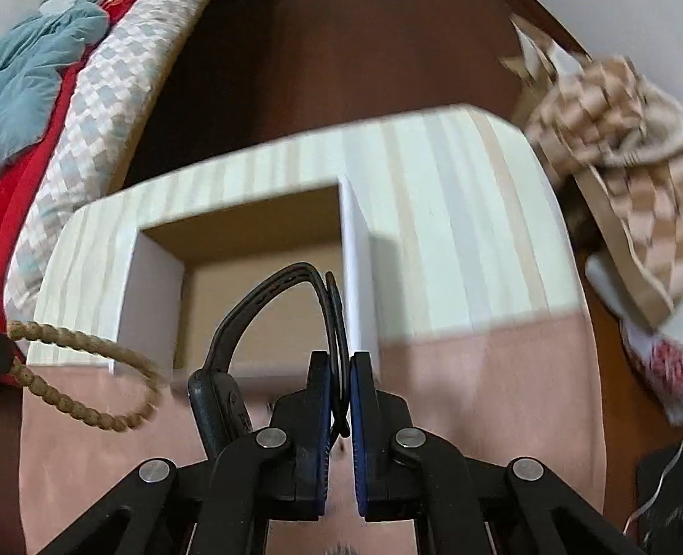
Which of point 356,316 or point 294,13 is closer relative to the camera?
point 356,316

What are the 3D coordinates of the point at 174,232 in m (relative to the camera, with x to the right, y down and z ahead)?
(-0.137, -0.036, 0.287)

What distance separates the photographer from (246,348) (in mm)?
286

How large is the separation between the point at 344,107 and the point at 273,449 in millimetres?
1079

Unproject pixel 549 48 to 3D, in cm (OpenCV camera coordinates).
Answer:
(44.8, -48.7, 61.2)

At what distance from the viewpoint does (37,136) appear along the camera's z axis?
49.6cm

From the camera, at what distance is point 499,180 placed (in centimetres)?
28.0

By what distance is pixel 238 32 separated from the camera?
1.424 m

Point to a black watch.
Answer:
(244, 339)

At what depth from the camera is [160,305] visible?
0.295m

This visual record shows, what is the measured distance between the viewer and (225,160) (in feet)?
1.253

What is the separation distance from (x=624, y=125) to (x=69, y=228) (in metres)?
0.869

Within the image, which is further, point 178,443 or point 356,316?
point 178,443

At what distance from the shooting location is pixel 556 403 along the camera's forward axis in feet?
0.697

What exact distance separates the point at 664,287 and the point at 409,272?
46.3cm

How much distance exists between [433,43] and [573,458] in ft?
4.058

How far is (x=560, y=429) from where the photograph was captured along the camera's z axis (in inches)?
8.07

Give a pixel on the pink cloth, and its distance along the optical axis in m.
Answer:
(496,389), 0.229 m

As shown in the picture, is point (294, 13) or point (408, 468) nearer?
point (408, 468)
